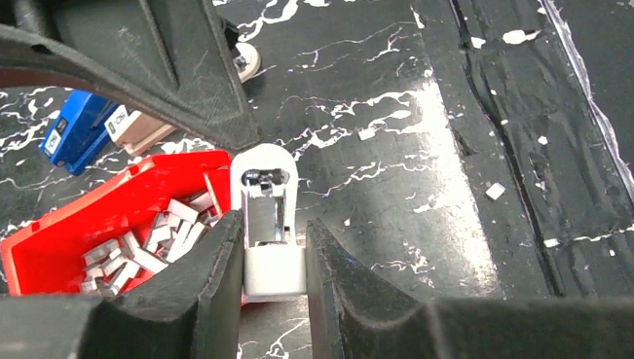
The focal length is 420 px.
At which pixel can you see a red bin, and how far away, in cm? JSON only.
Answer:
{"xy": [71, 222], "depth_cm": 30.5}

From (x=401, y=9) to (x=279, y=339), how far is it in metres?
0.298

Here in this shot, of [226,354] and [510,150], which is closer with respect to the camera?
[226,354]

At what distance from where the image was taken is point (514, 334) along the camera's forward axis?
34mm

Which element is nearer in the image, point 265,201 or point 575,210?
point 265,201

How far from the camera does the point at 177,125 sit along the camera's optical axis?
156 millimetres

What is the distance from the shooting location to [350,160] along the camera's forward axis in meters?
0.351

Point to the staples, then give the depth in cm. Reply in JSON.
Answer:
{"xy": [142, 256], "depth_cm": 35.0}

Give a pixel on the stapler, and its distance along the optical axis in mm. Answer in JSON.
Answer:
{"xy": [269, 229], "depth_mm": 167}

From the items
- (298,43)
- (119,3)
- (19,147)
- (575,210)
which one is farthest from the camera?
(19,147)

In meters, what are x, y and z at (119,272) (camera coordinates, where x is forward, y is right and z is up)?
(0.353, -0.172, -0.081)

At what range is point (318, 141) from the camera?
1.180 feet

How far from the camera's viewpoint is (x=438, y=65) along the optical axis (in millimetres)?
363

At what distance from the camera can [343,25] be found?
0.384 meters

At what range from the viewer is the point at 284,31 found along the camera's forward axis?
0.392 metres

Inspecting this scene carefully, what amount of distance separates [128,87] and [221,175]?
182 mm

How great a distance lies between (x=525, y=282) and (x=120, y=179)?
300mm

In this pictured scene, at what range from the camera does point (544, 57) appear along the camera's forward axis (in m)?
0.348

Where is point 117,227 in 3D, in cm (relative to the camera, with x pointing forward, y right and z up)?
(34.7, -17.1, -4.1)

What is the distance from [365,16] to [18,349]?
1.290ft
